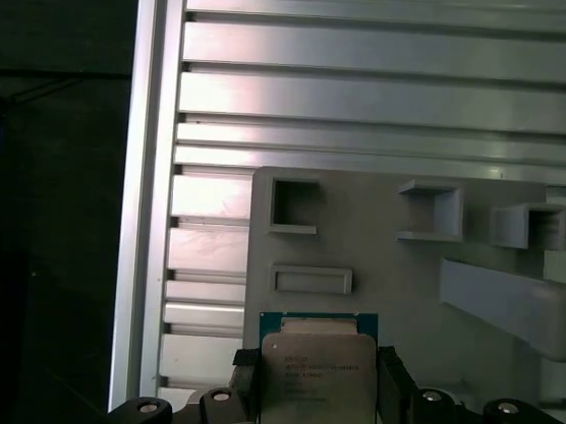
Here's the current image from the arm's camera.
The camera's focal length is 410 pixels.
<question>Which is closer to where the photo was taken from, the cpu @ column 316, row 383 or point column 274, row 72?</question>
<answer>The cpu @ column 316, row 383, by the look of it.</answer>
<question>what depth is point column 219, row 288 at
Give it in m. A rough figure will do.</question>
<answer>About 0.30 meters from the camera.</answer>
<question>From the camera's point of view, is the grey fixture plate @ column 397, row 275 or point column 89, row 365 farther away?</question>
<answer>Point column 89, row 365, I'd say.</answer>
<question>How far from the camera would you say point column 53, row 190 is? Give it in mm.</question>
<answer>It's about 1182 millimeters away.</answer>
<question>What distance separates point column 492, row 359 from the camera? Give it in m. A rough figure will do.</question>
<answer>Maybe 0.29 meters.</answer>
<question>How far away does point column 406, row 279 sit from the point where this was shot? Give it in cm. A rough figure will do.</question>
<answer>29 centimeters from the camera.</answer>
